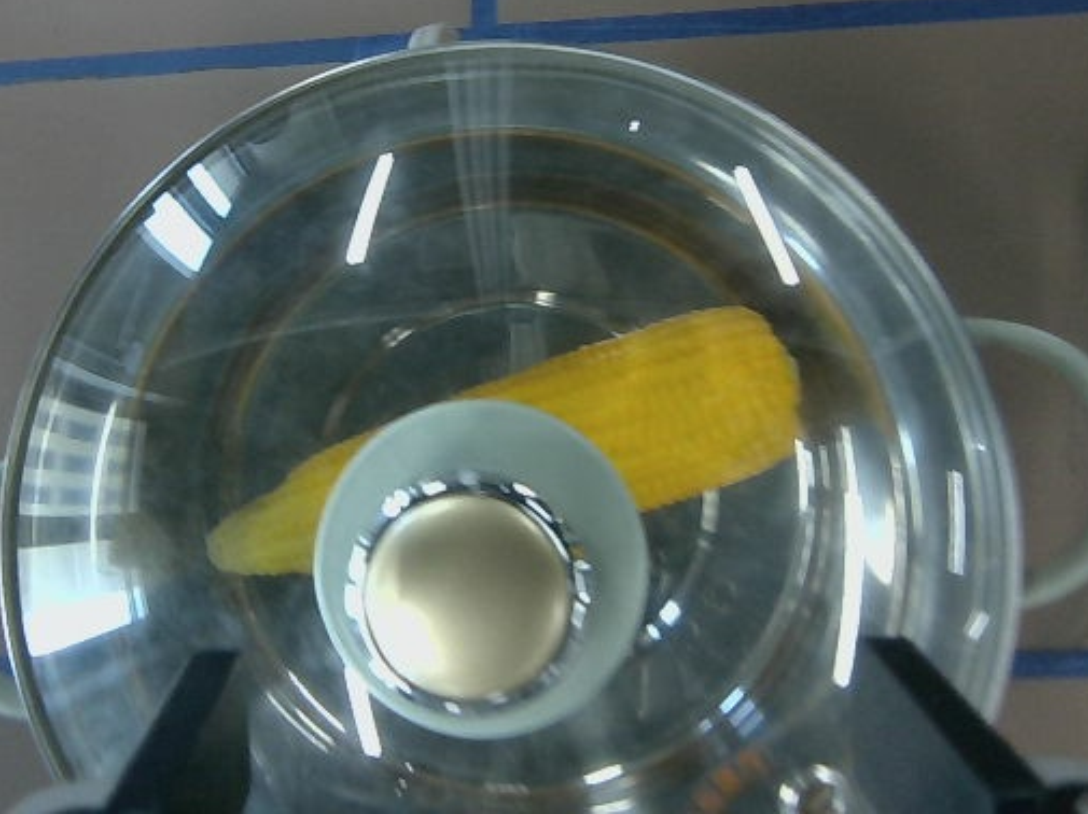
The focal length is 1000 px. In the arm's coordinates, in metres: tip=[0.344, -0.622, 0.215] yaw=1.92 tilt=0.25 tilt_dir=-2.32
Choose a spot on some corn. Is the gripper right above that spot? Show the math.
Corn: pixel (686, 399)
Where the gripper would land: (546, 650)
Offset right in the picture: about 0.034 m
Offset up in the picture: about 0.044 m
Picture right, in the arm's axes = (cos(yaw), sin(yaw)) = (cos(1.92), sin(1.92)) = (-0.342, 0.940)
Picture up, in the arm's axes = (-sin(yaw), cos(yaw)) = (-0.940, -0.342)
Move = offset right * picture right + offset up * picture up = 0.034 * (-0.342, 0.940) + 0.044 * (-0.940, -0.342) = (-0.053, 0.017) m
Target = tip + move = (0.344, -0.622) + (-0.053, 0.017) = (0.291, -0.605) m
Length of the move = sqrt((-0.053)^2 + 0.017^2) = 0.056 m
Lined up (within 0.02 m)? 0.056 >= 0.02, so no
